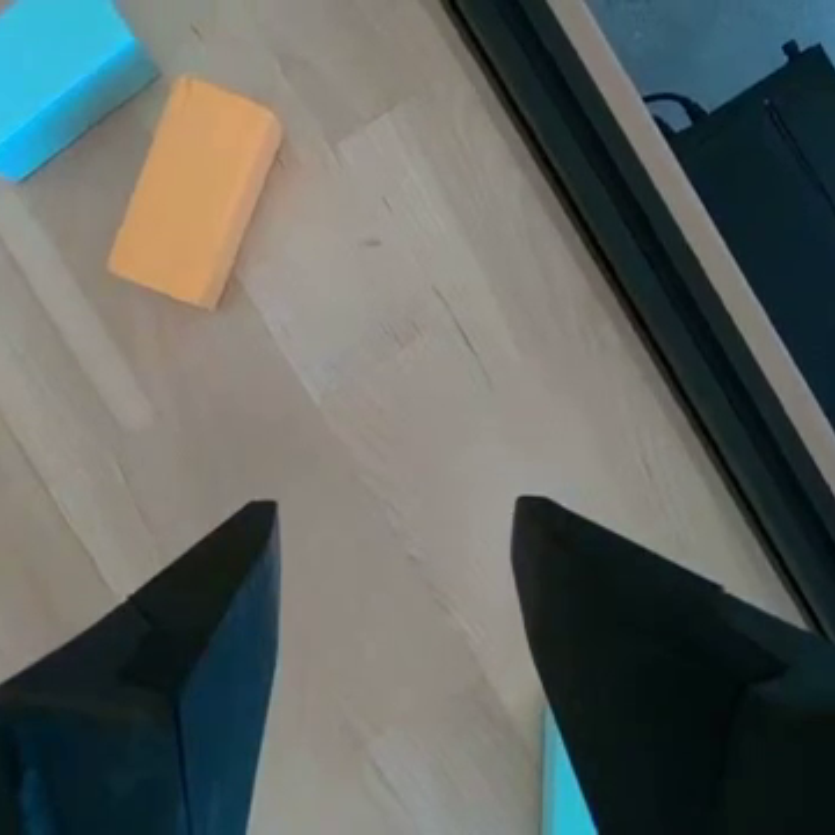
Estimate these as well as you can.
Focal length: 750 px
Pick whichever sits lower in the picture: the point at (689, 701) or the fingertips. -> the point at (689, 701)
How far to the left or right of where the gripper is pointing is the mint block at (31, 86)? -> left: 9.5 centimetres
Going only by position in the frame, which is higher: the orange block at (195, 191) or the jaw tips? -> the orange block at (195, 191)
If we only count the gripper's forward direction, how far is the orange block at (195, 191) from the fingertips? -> approx. 13.0 centimetres
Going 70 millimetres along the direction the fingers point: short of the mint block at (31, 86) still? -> yes
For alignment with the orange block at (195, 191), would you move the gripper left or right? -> left
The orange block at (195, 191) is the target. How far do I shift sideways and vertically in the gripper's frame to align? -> left: 4.6 centimetres / up: 4.0 centimetres
